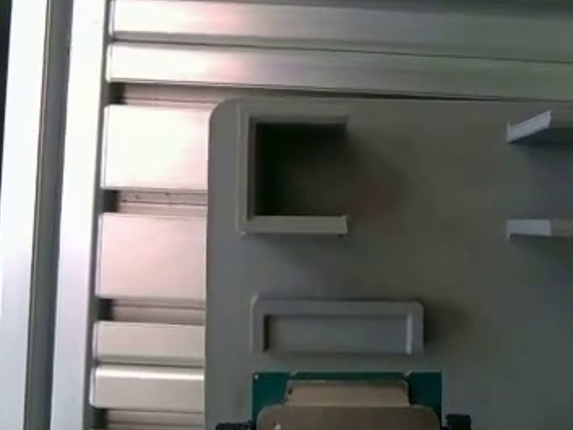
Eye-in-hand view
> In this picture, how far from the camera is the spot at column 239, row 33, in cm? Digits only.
23.9
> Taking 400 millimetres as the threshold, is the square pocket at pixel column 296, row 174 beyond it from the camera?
no
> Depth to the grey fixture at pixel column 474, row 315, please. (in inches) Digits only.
9.0
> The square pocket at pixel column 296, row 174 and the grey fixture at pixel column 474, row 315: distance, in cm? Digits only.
8.1
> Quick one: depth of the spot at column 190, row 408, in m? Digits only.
0.239
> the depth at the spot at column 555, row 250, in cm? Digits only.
22.9
